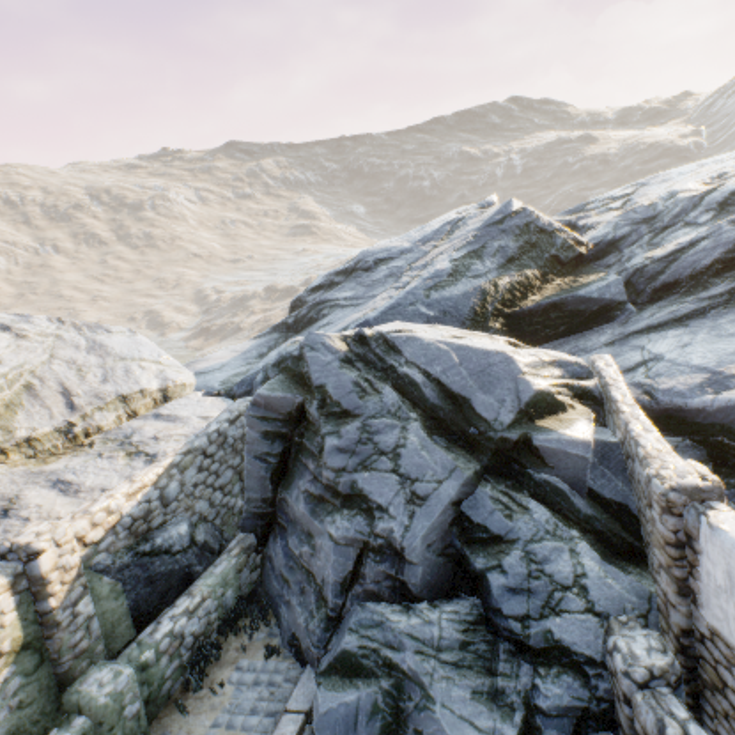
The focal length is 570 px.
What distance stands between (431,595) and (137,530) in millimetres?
5234

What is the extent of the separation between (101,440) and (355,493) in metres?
8.01

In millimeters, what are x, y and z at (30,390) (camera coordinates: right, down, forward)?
(-8822, 478, 16069)

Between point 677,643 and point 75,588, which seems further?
point 75,588

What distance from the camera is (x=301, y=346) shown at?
38.9 feet

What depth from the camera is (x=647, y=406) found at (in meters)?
11.0

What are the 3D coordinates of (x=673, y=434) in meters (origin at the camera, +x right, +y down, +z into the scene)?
(6.01, 1.28, 10.84)

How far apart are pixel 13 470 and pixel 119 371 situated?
4.81 metres

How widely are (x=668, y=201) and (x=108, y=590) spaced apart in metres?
18.0

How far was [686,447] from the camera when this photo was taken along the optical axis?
10351 mm

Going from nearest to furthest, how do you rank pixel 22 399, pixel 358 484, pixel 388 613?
pixel 388 613, pixel 358 484, pixel 22 399

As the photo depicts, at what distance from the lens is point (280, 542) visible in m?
11.7

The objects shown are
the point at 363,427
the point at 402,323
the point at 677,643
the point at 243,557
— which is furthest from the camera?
the point at 402,323

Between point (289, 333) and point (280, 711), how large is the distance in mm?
14334

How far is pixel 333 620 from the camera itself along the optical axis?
939 cm

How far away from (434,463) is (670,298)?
8.91m

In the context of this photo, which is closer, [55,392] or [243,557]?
[243,557]

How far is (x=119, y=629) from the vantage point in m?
10.2

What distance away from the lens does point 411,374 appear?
34.6 feet

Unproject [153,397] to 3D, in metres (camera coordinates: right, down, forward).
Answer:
(-5.89, 0.72, 16.63)

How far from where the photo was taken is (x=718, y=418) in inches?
395

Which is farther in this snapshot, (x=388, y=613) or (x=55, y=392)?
(x=55, y=392)

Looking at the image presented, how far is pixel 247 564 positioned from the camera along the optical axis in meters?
12.1
